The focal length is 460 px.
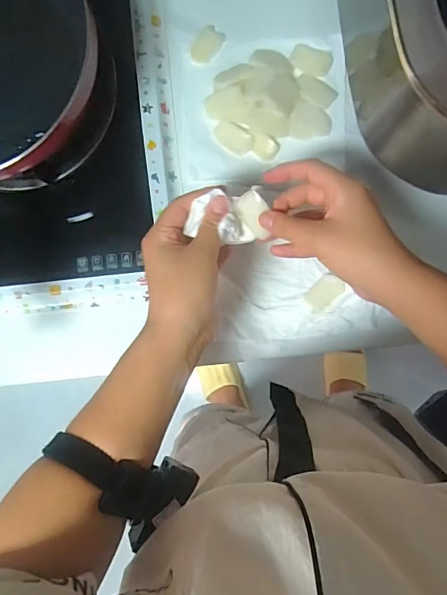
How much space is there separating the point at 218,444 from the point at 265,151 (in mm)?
319

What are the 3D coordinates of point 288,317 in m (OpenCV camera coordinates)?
(0.069, 0.022, 0.488)

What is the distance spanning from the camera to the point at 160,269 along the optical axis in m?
0.37

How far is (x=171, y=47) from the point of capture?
51.6cm

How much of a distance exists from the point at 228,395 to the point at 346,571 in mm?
1106

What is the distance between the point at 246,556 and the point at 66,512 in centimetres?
14.5

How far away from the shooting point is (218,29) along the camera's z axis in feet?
1.70

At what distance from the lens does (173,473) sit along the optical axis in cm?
36.4

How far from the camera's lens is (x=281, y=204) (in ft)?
1.33

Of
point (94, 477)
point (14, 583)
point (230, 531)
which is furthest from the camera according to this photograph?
point (94, 477)

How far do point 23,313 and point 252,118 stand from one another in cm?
33.2

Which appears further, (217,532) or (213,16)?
(213,16)

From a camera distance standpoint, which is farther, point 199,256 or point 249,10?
point 249,10

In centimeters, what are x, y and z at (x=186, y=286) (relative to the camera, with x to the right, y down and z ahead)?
(-2.9, -0.9, 36.2)

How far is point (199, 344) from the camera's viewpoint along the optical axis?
1.210 ft

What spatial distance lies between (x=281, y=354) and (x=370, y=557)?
29.6 cm

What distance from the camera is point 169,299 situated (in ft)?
1.17

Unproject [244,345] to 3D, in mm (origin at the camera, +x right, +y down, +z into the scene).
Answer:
(23, 51, 493)

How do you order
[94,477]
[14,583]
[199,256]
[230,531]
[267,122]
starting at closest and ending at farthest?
1. [230,531]
2. [14,583]
3. [94,477]
4. [199,256]
5. [267,122]

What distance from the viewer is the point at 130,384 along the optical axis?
341mm

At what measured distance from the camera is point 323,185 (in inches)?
14.56

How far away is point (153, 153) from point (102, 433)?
310mm
